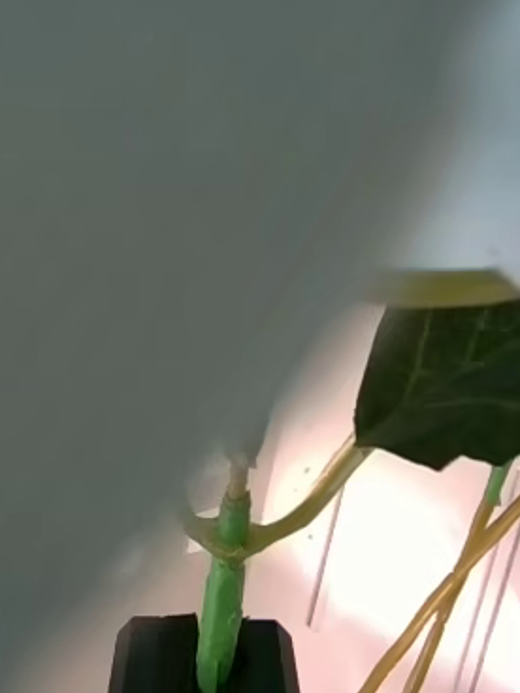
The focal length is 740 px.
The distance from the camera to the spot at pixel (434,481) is 8.3 inches.
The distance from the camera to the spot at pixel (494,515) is 7.9 inches.
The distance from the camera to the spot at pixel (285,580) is 9.7 inches.
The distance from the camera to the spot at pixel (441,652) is 8.4 inches.
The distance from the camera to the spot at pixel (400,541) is 8.6 inches.
